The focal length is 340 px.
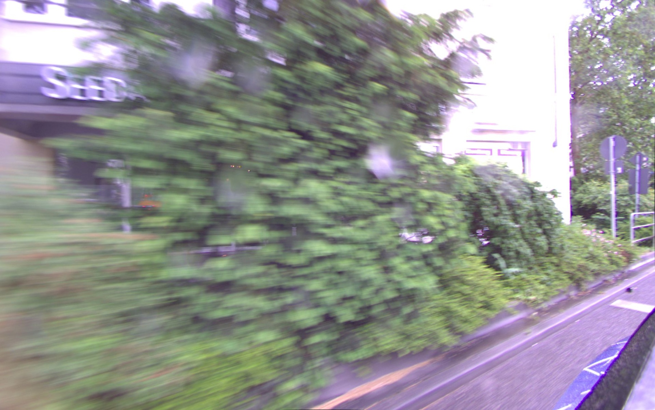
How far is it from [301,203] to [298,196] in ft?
0.18

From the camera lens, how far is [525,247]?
472cm

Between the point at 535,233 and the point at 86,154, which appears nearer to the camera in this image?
the point at 86,154

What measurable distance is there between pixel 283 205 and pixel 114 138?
1.13 meters

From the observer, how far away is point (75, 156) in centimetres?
218

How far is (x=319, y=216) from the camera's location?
96.8 inches

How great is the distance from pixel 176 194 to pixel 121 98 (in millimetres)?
1359

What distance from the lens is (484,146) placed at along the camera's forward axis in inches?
430

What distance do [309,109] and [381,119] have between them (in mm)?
612

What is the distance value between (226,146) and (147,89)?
65 centimetres

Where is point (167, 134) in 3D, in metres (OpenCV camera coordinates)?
(-0.90, -0.37, 1.97)

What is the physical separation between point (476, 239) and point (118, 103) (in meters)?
5.01

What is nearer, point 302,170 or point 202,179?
point 202,179

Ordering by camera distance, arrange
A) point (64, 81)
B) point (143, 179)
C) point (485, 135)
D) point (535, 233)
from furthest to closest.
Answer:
point (485, 135) → point (535, 233) → point (64, 81) → point (143, 179)

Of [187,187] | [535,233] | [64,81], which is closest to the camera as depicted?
[187,187]

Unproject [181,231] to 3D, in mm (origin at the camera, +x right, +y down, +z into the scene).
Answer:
(-872, 183, 2087)

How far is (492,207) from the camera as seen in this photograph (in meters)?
4.80

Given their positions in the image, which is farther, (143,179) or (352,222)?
(352,222)

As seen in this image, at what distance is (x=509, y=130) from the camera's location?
10381mm

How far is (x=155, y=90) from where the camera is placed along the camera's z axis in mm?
2290

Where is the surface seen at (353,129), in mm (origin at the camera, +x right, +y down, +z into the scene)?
(232, -519, 2562)

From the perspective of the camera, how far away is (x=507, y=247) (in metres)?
4.72

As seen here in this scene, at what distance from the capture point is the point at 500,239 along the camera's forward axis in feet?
15.6
